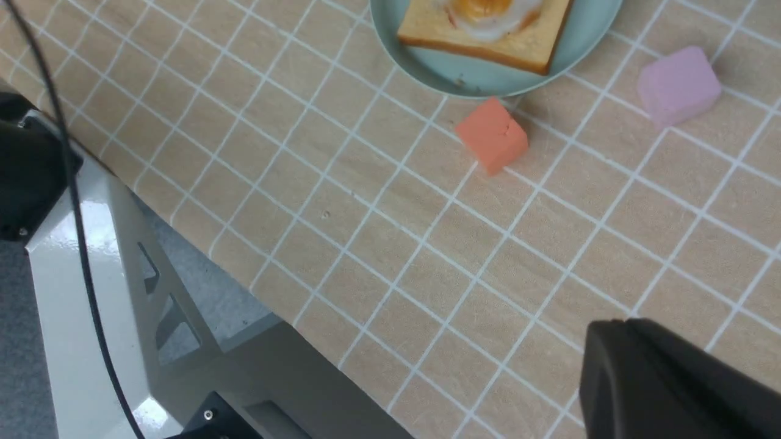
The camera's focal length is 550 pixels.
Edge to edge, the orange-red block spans 1.4 in.
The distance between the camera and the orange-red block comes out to 15.1 in.
